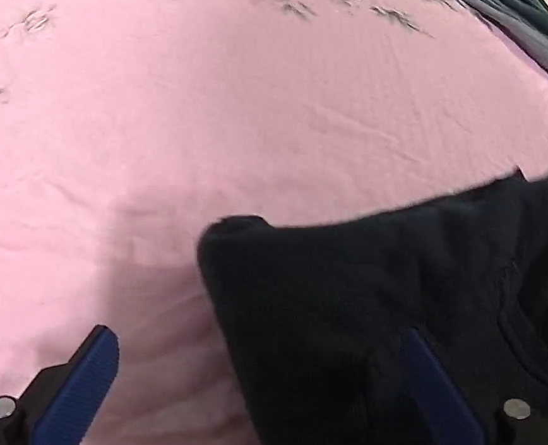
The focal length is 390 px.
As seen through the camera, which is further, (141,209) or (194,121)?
(194,121)

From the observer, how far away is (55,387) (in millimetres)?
76

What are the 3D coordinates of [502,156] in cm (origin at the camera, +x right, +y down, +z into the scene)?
(17.6, -5.0, 26.0)

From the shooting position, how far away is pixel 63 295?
0.170 metres

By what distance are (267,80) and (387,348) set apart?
201 mm

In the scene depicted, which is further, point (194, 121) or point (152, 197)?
point (194, 121)

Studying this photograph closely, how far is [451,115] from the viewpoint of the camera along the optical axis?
0.275 metres

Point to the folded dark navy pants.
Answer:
(416,288)

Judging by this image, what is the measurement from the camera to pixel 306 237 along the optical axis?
148 mm

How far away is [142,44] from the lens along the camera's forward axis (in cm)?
26.5

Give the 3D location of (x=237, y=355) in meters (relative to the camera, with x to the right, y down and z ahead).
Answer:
(-0.013, 0.047, 0.133)

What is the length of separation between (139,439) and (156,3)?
329 mm

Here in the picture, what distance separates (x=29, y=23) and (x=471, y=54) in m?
0.426

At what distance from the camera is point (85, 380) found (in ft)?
0.284

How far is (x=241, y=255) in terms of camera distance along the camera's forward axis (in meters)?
0.144

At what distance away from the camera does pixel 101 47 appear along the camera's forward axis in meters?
0.259

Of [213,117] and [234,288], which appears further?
[213,117]

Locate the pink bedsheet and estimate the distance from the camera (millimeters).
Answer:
[131,105], 234 millimeters

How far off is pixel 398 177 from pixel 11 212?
0.233 m
